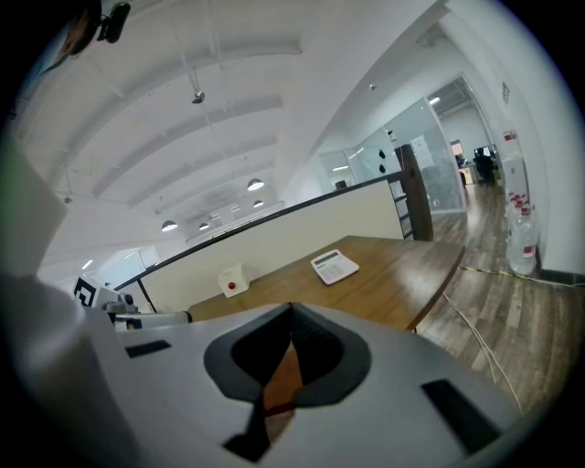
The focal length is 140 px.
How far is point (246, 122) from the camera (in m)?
2.488
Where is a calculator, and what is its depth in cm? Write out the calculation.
Pixel: (335, 265)
Edges: (317, 274), (349, 258)
Apparent size = √((349 − 317)² + (274 − 258)²) = 36 px
Physical size ≈ 12.3 cm
Depth = focal length × physical size ÷ apparent size = 140 × 12.3 ÷ 36 = 47.8 cm
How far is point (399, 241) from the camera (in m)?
0.448
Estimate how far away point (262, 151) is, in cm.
361.0
